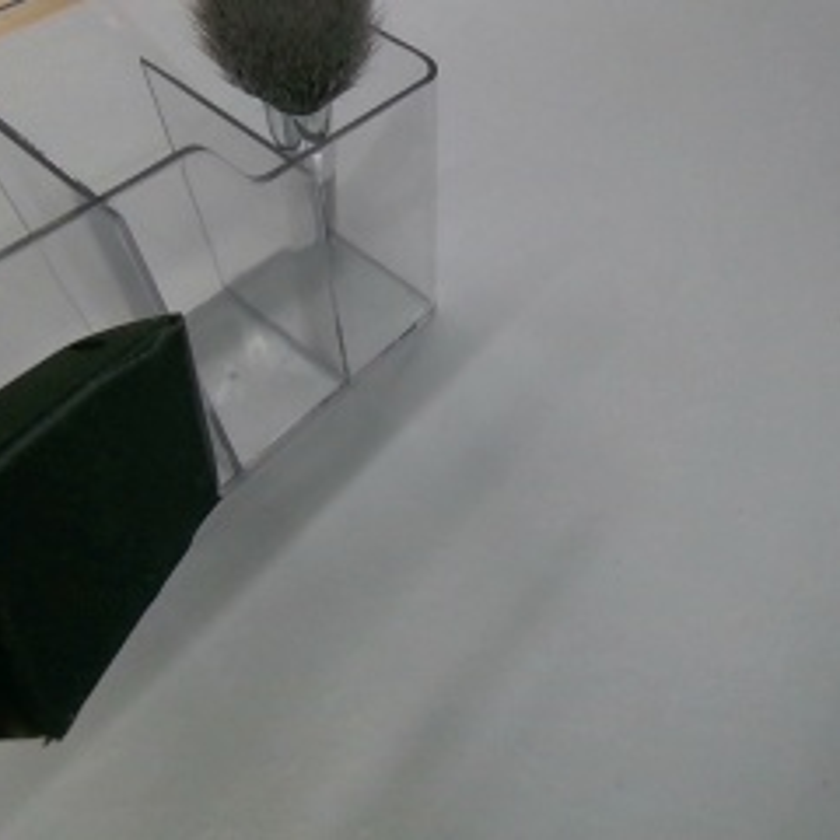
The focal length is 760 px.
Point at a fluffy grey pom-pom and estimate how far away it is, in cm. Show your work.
Location: (288, 47)
Edge pixels: (215, 57), (365, 57)
Span in pixels = 365 - 215 = 150 px
Physical span ~ 2.3 cm
Distance from the camera = focal length * physical span / span in pixels = 760 * 2.3 / 150 = 11.7 cm
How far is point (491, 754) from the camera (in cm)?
17.6
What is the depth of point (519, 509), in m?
0.21
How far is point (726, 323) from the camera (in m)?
0.25
